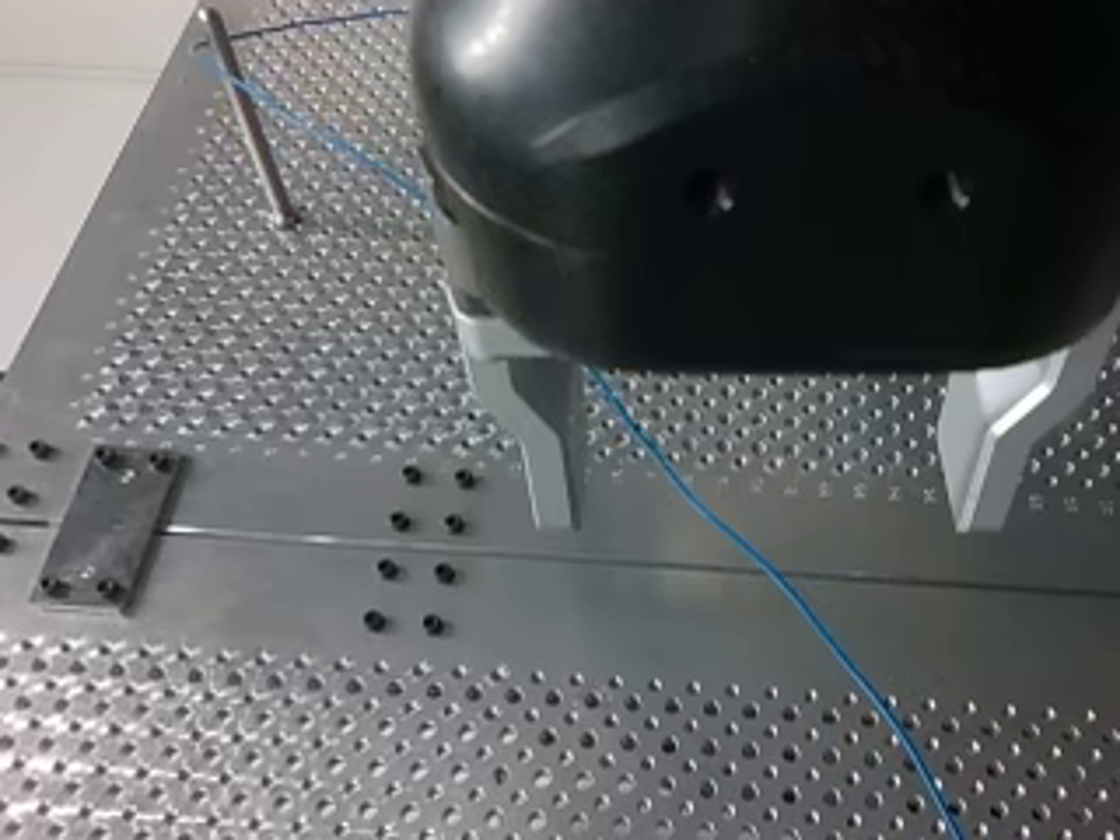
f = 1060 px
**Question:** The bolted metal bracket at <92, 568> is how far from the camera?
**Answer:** Close to 56.2 cm.

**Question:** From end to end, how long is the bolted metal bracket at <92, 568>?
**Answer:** It's 9.7 cm long.

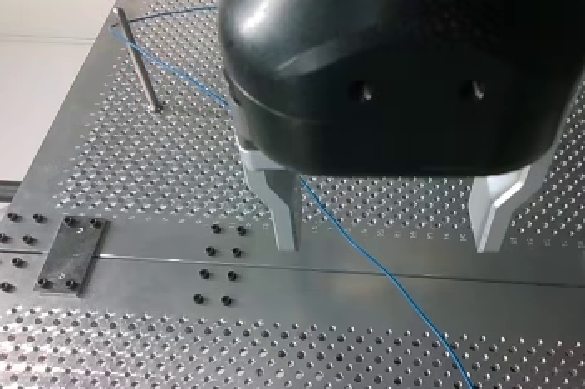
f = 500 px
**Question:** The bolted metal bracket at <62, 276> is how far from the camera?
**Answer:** Close to 55.6 cm.

